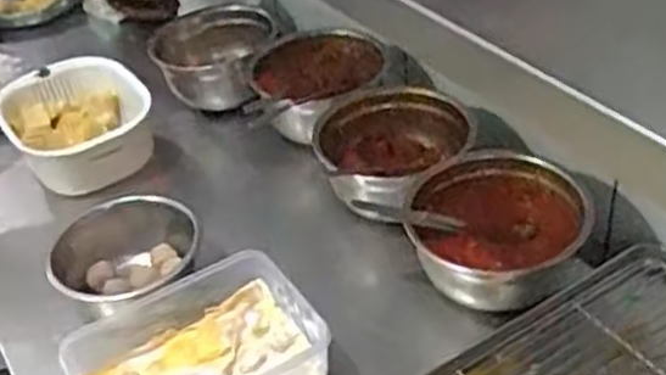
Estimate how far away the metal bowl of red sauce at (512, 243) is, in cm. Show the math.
Edge pixels: (404, 227), (592, 227)
True size ≈ 20.5 cm
Size in the image = 592 − 404 = 188 px
Focal length ≈ 860 px
Distance from the camera = focal length × true size / size in the image = 860 × 20.5 / 188 = 93.8 cm
